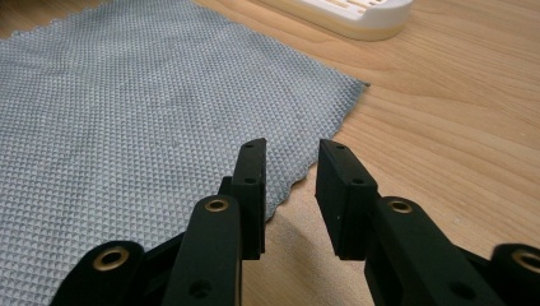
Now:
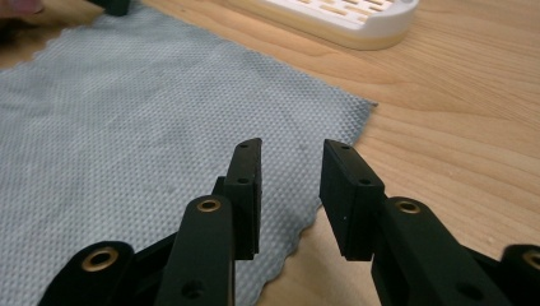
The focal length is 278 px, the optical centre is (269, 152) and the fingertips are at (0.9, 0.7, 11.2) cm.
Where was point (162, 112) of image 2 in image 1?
[171, 79]
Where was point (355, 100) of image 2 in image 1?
[350, 80]
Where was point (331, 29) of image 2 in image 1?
[333, 19]
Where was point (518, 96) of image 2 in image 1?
[499, 88]
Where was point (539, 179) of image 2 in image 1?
[509, 157]
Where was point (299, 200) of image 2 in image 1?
[294, 160]
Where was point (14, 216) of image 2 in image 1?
[28, 157]
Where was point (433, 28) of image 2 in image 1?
[427, 26]
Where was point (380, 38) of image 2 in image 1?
[377, 30]
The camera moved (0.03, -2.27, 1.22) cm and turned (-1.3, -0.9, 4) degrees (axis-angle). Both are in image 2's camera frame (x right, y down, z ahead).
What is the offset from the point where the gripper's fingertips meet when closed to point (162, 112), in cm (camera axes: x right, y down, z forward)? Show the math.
Match in image 1: (171, 79)
Lens distortion: small
With the camera's turn undone = (171, 79) rotated by (1.3, 0.9, -4) degrees = (170, 80)
Disparity in y = 80 - 112 = -32 px
Pixels from centre = 80 - 152 = -72 px
Depth = (focal length · move down - pixels from centre · move ahead) / disparity = (278 · (-2.27) - (-72) · 1.22) / (-32) = (-631.06 - (-87.84)) / (-32) = -543.22 / (-32) = 17.0 cm
Right of the camera = (x - centre x) · depth / focal length = (162 - 269) · 17.0 / 278 = -6.5 cm
Down from the camera = (y - centre y) · depth / focal length = (112 - 152) · 17.0 / 278 = -2.4 cm
From the fingertips = (right, down, depth) - fingertips = (-6.5, -2.4, 17.0) - (0.9, 0.7, 11.2) = (-7.4, -3.1, 5.8) cm
Is that point where the fingertips would close? no
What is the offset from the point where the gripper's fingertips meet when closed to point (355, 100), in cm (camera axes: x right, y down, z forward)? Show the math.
Match in image 1: (350, 80)
Lens distortion: small
With the camera's turn undone = (350, 80) rotated by (1.3, 0.9, -4) degrees = (350, 67)
Disparity in y = 67 - 100 = -33 px
Pixels from centre = 67 - 152 = -85 px
Depth = (focal length · move down - pixels from centre · move ahead) / disparity = (278 · (-2.27) - (-85) · 1.22) / (-33) = (-631.06 - (-103.7)) / (-33) = -527.36 / (-33) = 16.0 cm
Right of the camera = (x - centre x) · depth / focal length = (355 - 269) · 16.0 / 278 = 4.9 cm
Down from the camera = (y - centre y) · depth / focal length = (100 - 152) · 16.0 / 278 = -3.0 cm
From the fingertips = (right, down, depth) - fingertips = (4.9, -3.0, 16.0) - (0.9, 0.7, 11.2) = (4.0, -3.7, 4.8) cm
Is that point where the fingertips would close? no
